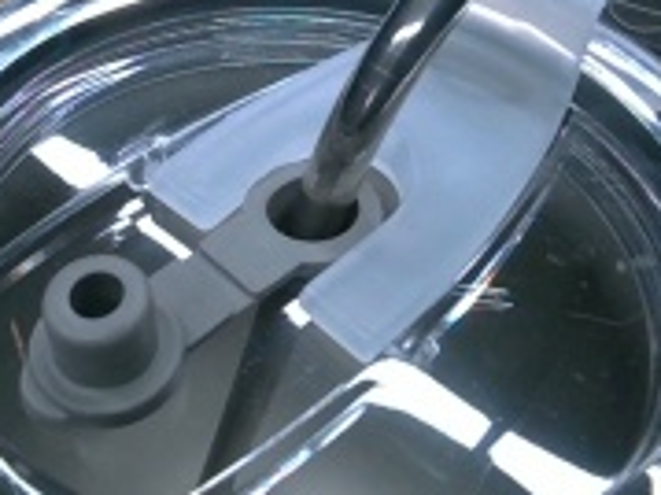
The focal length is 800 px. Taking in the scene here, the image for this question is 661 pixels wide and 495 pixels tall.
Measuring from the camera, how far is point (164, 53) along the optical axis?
110mm

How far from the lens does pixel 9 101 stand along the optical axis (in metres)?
0.094

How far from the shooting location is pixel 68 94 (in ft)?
0.328

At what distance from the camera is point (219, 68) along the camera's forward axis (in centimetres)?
11.4

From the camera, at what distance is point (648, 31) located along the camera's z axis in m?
1.905

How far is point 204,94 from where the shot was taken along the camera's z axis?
0.368ft

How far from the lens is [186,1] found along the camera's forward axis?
0.109m
